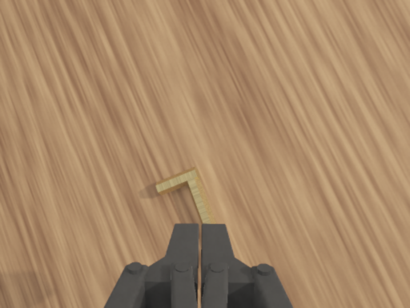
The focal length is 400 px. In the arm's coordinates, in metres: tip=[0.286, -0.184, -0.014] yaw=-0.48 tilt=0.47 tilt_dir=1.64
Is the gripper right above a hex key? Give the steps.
Hex key: pixel (194, 188)
Spot straight below the gripper: (230, 223)
Error right in the image ≈ -0.020 m
Error up in the image ≈ 0.020 m
Image right, in the arm's axes = (cos(yaw), sin(yaw)) = (cos(-0.48), sin(-0.48)) = (0.887, -0.462)
Image up, in the arm's axes = (-sin(yaw), cos(yaw)) = (0.462, 0.887)
Move = error right × image right + error up × image up = -0.020 × (0.887, -0.462) + 0.020 × (0.462, 0.887) = (-0.009, 0.027) m
New position = tip + move = (0.286, -0.184) + (-0.009, 0.027) = (0.277, -0.157) m
Distance to move = √((-0.009)² + 0.027²) = 0.028 m
Lined up (within 0.02 m)? 0.028 ≥ 0.02, so no
